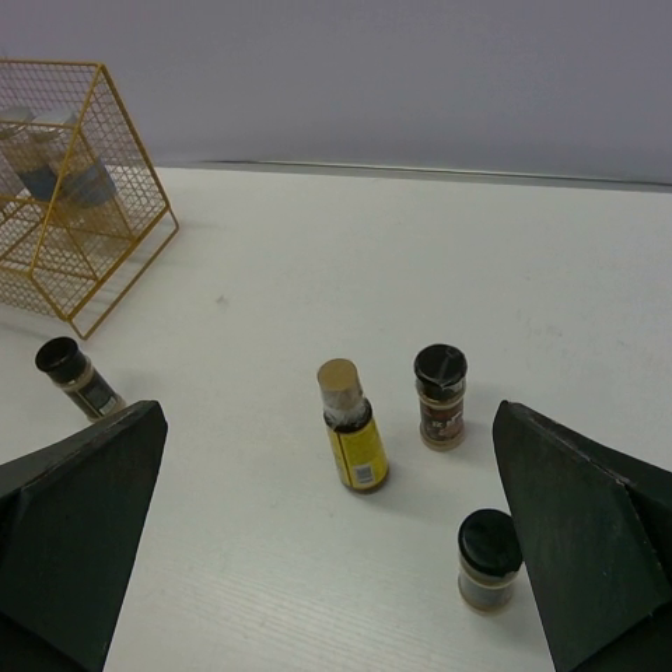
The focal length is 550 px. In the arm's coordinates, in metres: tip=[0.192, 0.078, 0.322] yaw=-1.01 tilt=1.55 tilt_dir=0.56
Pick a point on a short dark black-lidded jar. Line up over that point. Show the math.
Short dark black-lidded jar: at (490, 553)
Where the gripper would land: (410, 648)
Offset right in the picture ≈ 0.058 m
Offset up in the picture ≈ 0.031 m
Picture right, in the arm's axes = (cos(yaw), sin(yaw)) = (cos(-1.01), sin(-1.01)) = (0.532, -0.847)
Picture up, in the arm's axes = (-sin(yaw), cos(yaw)) = (0.847, 0.532)
Move = offset right × picture right + offset up × picture up = 0.058 × (0.532, -0.847) + 0.031 × (0.847, 0.532) = (0.057, -0.033) m
Target = tip + move = (0.192, 0.078) + (0.057, -0.033) = (0.249, 0.045) m
Distance to move = √(0.057² + (-0.033)²) = 0.066 m
Lined up before the move (within 0.02 m)? 0.066 ≥ 0.02, so no
